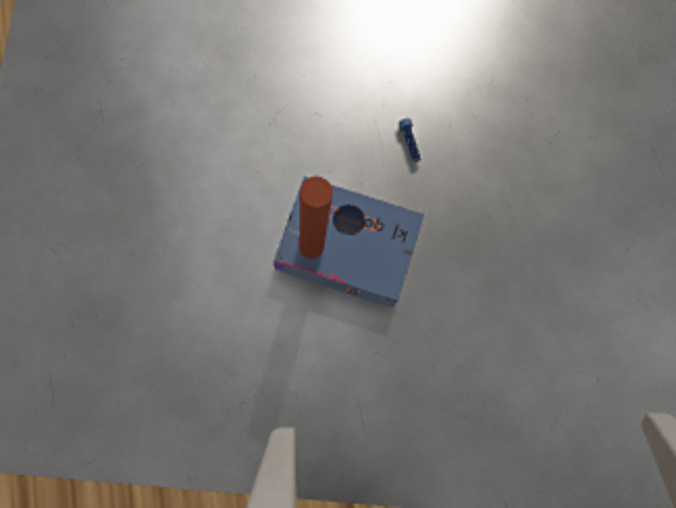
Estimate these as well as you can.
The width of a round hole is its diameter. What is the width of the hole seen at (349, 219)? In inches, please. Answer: 0.7 in
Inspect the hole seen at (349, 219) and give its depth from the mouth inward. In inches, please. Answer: 0.4 in
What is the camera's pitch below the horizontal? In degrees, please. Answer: 72 deg
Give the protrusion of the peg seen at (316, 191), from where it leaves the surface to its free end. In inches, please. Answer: 2.7 in
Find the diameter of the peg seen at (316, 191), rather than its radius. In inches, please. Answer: 0.5 in
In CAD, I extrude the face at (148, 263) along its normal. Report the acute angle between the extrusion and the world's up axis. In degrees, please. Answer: 0 deg
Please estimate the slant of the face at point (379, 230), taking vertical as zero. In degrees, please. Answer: 90 deg
